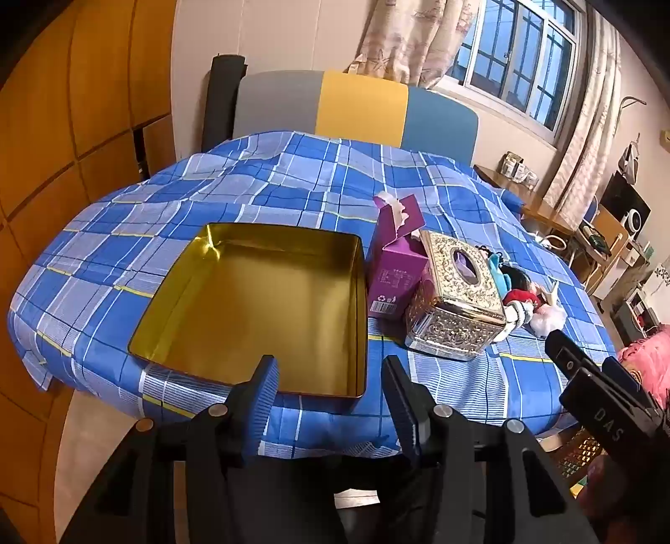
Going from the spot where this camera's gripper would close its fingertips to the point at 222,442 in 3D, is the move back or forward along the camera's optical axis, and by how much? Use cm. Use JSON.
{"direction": "back", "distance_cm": 6.6}

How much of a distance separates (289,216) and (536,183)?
5.571ft

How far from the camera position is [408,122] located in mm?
907

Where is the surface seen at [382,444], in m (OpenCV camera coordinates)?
(0.064, 0.180, 0.262)

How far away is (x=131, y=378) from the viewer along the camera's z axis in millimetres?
254

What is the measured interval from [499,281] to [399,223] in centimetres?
25.6

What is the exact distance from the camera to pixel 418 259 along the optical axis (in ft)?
0.94

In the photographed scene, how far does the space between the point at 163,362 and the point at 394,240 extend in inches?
12.78

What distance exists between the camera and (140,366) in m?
0.26

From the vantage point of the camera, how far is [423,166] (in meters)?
0.84

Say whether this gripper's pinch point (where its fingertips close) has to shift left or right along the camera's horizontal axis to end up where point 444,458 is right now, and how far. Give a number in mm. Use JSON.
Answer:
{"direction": "right", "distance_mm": 31}

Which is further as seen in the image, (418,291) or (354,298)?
(354,298)

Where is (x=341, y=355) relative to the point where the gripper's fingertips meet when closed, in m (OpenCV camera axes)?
(0.016, 0.046, 0.193)

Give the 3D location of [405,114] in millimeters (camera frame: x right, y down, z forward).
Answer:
(332, -776, 886)

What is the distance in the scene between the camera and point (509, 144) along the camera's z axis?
3.655 feet

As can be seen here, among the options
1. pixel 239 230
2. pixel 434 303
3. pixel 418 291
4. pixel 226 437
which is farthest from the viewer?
pixel 239 230

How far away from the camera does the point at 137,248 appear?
1.396ft

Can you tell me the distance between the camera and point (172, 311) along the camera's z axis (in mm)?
328

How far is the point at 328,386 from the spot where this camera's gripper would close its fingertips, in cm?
18.0

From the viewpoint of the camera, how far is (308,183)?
684 mm

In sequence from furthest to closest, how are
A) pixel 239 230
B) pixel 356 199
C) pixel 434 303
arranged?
pixel 356 199 > pixel 239 230 > pixel 434 303

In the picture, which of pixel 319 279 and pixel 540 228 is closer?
pixel 319 279

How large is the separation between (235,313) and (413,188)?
2.270 ft

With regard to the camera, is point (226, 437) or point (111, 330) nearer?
point (226, 437)

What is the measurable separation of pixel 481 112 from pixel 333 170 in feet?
3.72

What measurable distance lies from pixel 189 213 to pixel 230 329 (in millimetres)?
348

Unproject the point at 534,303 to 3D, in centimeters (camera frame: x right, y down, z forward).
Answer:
(40.9, 2.2, 39.3)
